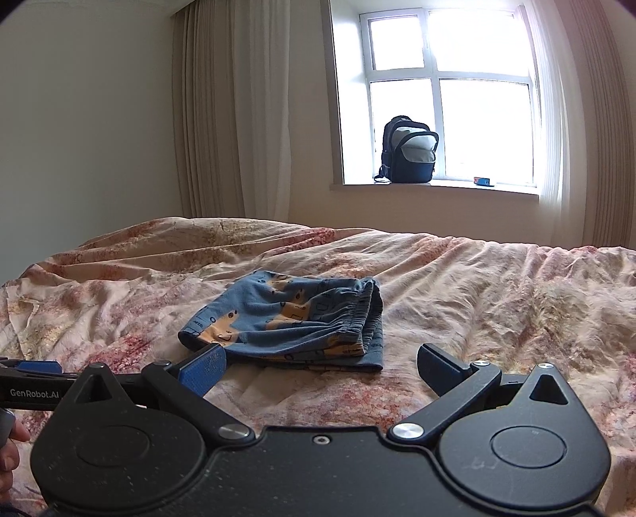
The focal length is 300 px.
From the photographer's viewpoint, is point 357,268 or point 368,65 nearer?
point 357,268

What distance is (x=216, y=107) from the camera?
5.884ft

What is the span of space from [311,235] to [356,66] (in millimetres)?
2014

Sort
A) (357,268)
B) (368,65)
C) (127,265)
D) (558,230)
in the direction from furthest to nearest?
(368,65) → (558,230) → (127,265) → (357,268)

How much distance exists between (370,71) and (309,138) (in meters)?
1.000

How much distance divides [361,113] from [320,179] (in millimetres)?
712

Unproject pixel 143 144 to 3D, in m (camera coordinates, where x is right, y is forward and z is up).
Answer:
(-1.331, 1.774, 0.966)

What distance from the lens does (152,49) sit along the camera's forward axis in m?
1.563

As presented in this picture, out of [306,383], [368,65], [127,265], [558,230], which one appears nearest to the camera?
[306,383]

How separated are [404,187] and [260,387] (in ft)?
5.235

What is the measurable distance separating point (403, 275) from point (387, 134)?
1.546 meters

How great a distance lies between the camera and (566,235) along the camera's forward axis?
1169 millimetres

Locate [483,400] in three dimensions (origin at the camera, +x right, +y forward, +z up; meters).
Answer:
(0.046, 0.070, -0.036)

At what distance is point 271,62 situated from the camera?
153.0cm

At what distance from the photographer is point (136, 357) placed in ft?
0.997

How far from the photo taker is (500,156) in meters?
1.858

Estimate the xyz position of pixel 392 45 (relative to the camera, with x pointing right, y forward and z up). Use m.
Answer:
(0.594, 1.894, 1.918)

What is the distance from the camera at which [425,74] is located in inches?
73.87

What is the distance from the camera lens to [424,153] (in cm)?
160.7

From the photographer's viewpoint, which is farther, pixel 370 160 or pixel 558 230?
pixel 370 160

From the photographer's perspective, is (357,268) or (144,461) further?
(357,268)

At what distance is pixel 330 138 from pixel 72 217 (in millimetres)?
1747

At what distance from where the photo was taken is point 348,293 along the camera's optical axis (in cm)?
34.4
